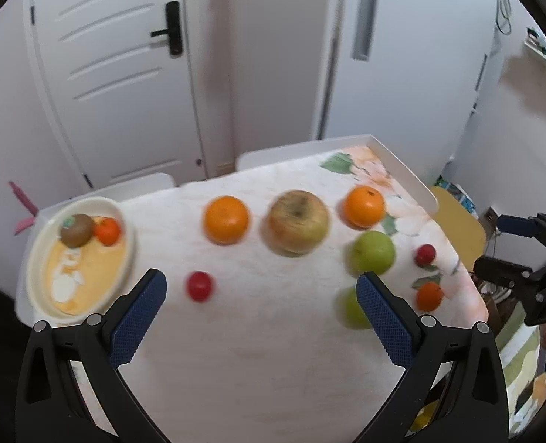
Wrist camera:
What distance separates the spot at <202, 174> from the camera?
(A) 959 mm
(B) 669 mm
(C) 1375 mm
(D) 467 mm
(C)
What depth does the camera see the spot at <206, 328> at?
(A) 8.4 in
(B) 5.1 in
(A)
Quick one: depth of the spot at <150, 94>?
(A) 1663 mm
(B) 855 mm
(B)
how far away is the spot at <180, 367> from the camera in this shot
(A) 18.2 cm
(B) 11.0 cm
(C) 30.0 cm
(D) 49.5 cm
(A)
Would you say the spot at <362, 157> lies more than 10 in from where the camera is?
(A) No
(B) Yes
(B)
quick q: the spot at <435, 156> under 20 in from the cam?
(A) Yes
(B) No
(B)
